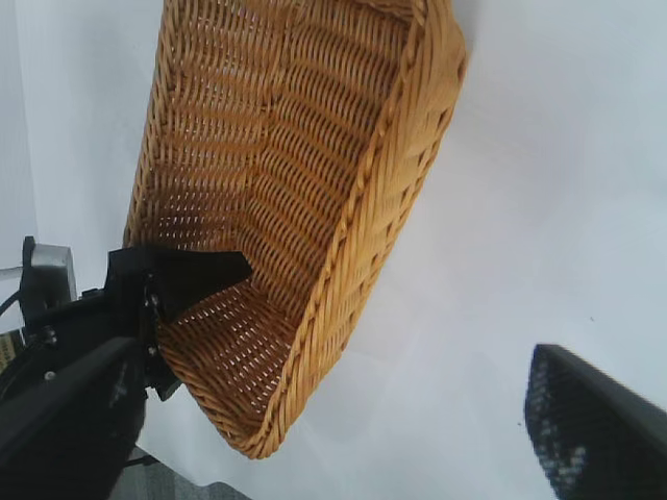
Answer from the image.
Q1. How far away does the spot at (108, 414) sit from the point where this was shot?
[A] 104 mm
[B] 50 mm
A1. A

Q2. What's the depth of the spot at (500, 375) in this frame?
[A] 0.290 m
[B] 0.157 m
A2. A

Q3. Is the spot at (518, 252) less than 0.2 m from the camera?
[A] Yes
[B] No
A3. B

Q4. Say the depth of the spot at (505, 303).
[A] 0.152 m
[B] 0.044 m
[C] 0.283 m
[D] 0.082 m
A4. C

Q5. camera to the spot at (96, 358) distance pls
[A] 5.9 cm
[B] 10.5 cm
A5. B

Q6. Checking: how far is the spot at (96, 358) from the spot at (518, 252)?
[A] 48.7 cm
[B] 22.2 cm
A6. B

